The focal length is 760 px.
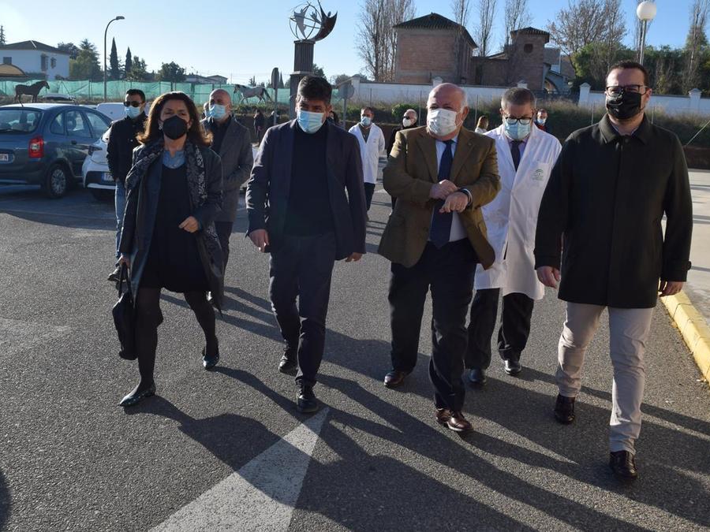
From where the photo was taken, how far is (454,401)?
418 centimetres

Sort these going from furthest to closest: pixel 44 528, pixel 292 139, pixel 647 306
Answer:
pixel 292 139, pixel 647 306, pixel 44 528

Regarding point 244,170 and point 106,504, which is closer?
point 106,504

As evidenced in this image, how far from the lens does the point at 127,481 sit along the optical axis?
3.48 m

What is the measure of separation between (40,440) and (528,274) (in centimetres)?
315

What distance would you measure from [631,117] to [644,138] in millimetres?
121

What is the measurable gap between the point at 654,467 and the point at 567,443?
17.8 inches

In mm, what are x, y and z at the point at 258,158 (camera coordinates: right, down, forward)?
(-599, -670, 4674)

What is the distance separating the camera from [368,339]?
5.95 metres

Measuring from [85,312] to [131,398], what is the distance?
2.27m

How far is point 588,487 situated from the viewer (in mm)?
3600

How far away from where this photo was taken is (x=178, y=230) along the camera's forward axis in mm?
4474

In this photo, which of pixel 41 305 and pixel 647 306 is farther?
pixel 41 305

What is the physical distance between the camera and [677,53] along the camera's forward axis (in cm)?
5833

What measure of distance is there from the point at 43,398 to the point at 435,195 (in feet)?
8.51

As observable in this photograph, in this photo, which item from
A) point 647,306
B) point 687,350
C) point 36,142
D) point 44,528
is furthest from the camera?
point 36,142

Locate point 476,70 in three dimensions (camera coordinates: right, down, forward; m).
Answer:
(9.97, -16.01, 61.92)

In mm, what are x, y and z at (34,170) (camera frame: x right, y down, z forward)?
(-5584, -1662, 13090)

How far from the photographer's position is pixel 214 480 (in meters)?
3.53

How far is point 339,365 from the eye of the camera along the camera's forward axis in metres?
5.29

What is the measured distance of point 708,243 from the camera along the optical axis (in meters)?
11.0

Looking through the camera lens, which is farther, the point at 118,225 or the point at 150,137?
the point at 118,225

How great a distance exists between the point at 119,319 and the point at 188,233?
2.13 ft
